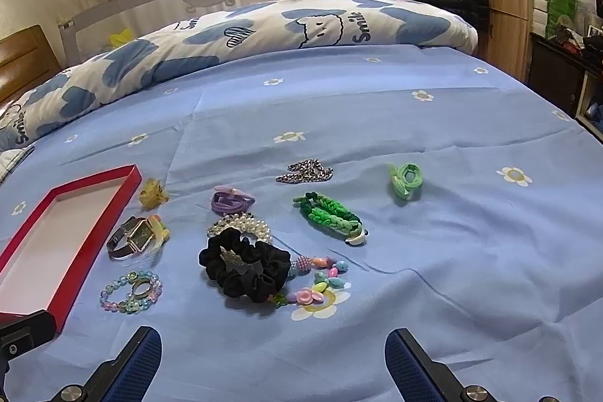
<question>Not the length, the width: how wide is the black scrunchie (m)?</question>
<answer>approx. 0.049 metres</answer>
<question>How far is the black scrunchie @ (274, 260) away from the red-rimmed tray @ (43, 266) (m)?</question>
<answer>approx. 0.338 metres</answer>
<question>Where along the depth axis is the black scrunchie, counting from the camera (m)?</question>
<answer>approx. 0.237 metres</answer>
